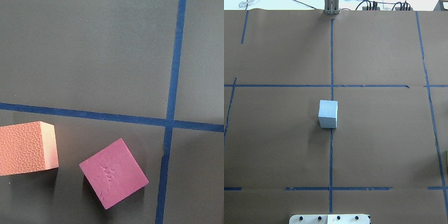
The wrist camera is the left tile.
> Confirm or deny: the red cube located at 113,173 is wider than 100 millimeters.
nope
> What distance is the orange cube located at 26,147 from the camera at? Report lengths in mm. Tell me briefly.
The estimated depth of the orange cube located at 26,147 from the camera is 328 millimeters.
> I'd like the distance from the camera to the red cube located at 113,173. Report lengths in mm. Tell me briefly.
The red cube located at 113,173 sits 315 millimeters from the camera.
